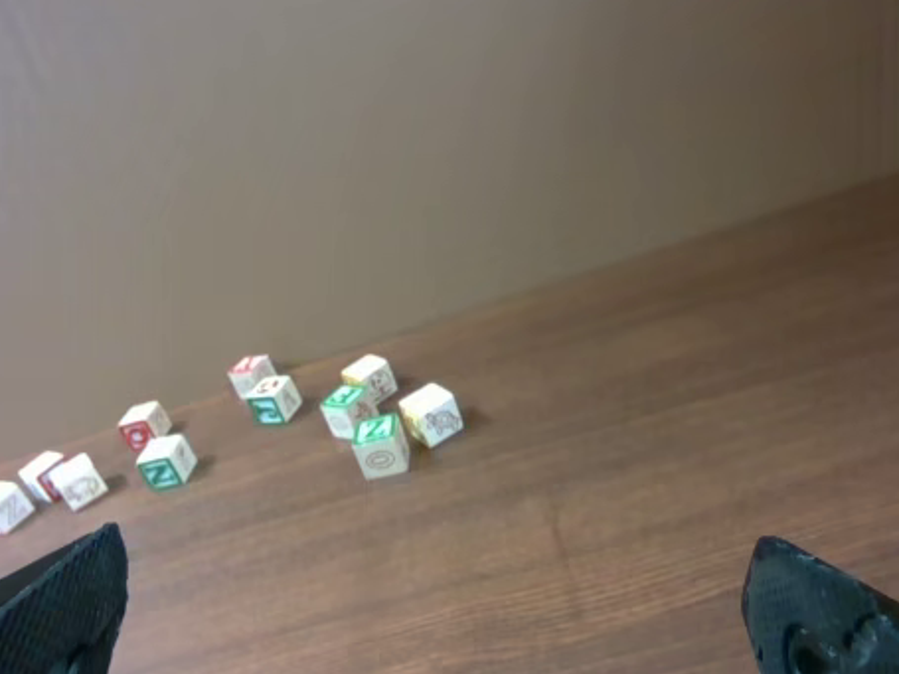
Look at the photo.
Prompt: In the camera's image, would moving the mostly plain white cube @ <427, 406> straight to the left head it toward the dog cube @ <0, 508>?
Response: yes

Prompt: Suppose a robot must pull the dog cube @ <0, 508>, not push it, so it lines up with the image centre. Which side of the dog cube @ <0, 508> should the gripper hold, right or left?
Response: right

